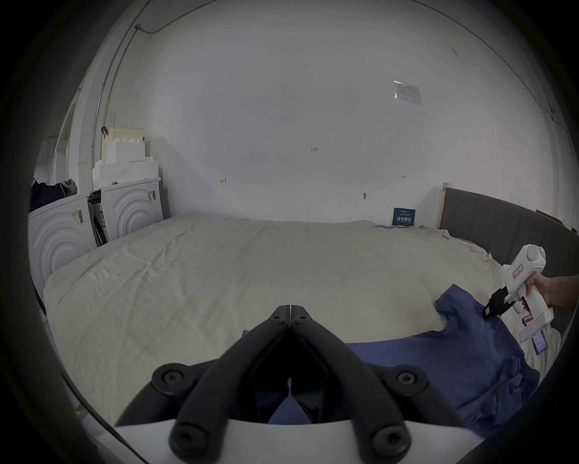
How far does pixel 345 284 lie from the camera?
430mm

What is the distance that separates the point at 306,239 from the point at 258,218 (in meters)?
0.536

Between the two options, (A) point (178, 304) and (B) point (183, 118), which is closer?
(A) point (178, 304)

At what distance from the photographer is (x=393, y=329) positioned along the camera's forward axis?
0.272 meters

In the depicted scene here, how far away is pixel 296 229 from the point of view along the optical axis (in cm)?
89.0

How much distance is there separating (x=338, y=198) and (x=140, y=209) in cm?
141.6

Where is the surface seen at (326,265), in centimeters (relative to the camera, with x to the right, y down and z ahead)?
(11.4, 10.4, 53.0)

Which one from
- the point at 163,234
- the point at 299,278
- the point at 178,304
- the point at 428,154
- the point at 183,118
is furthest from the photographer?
the point at 183,118

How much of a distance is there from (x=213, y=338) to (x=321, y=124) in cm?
115.2

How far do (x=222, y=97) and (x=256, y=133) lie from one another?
43.9 cm

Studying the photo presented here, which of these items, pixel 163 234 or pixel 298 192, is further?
pixel 298 192

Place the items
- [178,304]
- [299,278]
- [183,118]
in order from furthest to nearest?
[183,118], [299,278], [178,304]

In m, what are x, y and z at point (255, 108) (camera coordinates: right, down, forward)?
(-0.231, -0.836, 0.946)

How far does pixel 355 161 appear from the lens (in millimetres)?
964

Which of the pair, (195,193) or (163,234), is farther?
(195,193)

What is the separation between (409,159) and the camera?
0.883 metres

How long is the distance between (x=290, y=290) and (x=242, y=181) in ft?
3.033

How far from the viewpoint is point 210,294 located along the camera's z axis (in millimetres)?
383

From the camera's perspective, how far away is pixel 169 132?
1079mm

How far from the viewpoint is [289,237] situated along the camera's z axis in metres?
0.765

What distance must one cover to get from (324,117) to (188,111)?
108.6cm

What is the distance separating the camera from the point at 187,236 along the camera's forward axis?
760 millimetres

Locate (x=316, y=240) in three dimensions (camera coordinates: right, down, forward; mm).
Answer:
(115, 33, 741)
